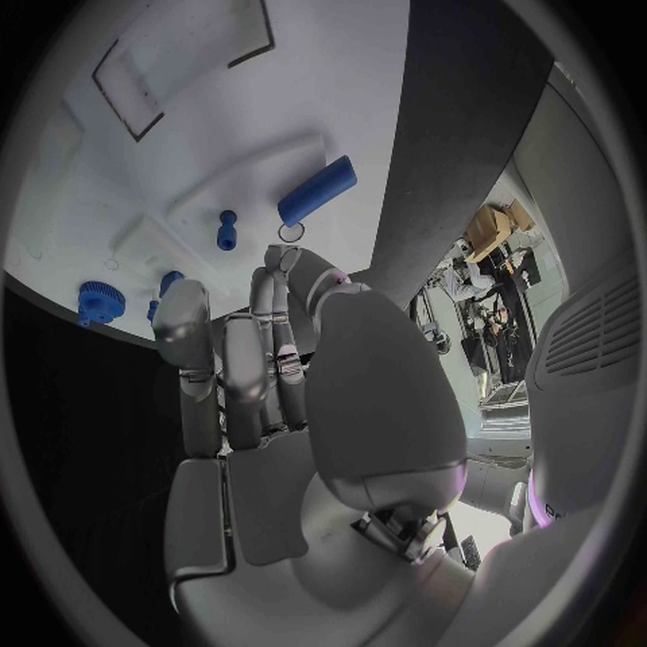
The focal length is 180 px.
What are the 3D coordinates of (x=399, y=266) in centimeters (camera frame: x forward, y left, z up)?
(26.0, -12.4, 7.2)

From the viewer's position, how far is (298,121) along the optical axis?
7.4cm

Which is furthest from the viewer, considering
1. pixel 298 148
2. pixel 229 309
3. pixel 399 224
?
pixel 229 309

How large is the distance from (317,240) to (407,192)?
9.3 cm

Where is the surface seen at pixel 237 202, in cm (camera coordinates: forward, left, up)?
(10.2, 5.4, 6.4)

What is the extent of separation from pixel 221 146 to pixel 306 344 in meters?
0.470

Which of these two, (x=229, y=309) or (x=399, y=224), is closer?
(x=399, y=224)

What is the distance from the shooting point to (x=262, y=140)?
78 millimetres

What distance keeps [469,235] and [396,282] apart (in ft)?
6.420

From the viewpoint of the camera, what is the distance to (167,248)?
0.109 meters

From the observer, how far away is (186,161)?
0.070 metres

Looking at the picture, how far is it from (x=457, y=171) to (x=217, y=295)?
0.893 feet

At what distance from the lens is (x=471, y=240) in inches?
56.74

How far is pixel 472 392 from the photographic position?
2289mm

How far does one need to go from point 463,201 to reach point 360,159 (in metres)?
0.145

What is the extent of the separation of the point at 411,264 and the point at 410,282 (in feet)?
0.224

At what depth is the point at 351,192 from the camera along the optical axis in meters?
0.125

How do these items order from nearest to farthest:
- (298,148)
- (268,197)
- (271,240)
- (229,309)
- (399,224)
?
(298,148), (268,197), (271,240), (399,224), (229,309)

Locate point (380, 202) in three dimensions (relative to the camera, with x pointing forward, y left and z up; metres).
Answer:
(0.140, -0.053, 0.085)

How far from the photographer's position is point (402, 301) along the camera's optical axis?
1.348 ft

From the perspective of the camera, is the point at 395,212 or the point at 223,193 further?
the point at 395,212

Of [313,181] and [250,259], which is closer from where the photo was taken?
[313,181]

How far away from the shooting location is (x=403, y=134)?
9.0cm
